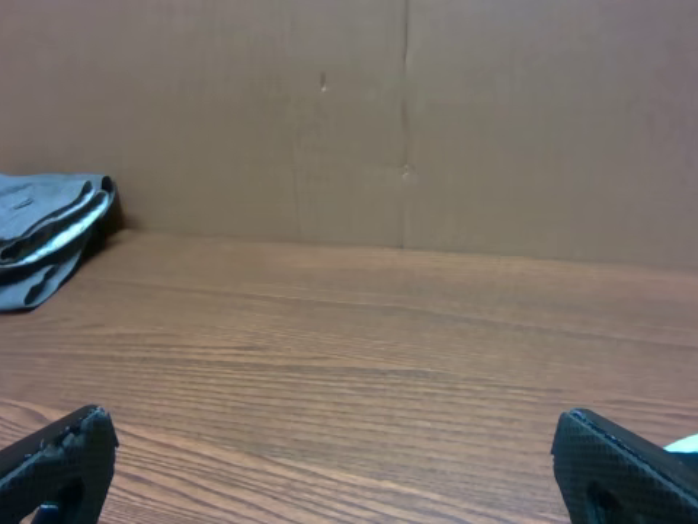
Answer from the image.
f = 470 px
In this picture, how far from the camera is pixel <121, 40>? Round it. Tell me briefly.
Roughly 0.62 m from the viewpoint.
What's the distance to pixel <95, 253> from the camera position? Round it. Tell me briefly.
Close to 0.68 m.
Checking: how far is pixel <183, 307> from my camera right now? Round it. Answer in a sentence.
Pixel <183, 307> sits about 0.52 m away.
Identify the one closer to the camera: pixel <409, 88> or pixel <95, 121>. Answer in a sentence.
I'd say pixel <409, 88>.
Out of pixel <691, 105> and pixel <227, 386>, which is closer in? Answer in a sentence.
That would be pixel <227, 386>.
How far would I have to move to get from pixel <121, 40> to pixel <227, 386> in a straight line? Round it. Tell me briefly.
Around 0.50 m.
